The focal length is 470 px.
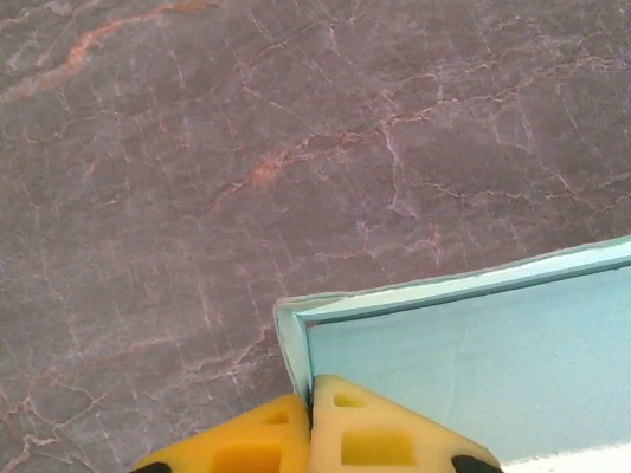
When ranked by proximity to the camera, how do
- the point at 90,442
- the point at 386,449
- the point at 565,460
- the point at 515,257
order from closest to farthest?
1. the point at 386,449
2. the point at 565,460
3. the point at 90,442
4. the point at 515,257

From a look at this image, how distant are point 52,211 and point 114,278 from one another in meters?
0.044

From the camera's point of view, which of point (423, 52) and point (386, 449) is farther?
point (423, 52)

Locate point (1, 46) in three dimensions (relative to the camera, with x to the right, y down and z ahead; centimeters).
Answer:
(-15.7, -9.5, 22.7)

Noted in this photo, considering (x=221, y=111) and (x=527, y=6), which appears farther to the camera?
(x=527, y=6)

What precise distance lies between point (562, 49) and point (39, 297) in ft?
0.926

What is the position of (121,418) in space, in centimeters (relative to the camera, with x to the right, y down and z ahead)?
(-8.1, 7.6, 19.3)

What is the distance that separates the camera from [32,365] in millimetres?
195

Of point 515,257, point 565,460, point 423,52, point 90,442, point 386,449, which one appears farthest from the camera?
point 423,52

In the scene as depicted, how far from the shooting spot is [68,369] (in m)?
0.196

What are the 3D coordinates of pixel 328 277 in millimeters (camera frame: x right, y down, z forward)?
(6, 18, 210)

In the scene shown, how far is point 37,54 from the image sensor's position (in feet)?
0.745

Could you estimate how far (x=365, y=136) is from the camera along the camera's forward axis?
0.741 ft

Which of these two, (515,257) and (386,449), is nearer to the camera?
(386,449)

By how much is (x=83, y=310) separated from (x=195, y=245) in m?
0.056

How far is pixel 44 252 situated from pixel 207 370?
0.091 metres

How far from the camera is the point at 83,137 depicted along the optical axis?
0.717 ft

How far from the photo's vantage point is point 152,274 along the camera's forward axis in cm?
20.6

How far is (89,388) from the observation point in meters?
0.194

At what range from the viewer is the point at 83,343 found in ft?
0.651

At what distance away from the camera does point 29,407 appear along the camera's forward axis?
0.192 m

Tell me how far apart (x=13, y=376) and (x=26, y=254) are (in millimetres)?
53
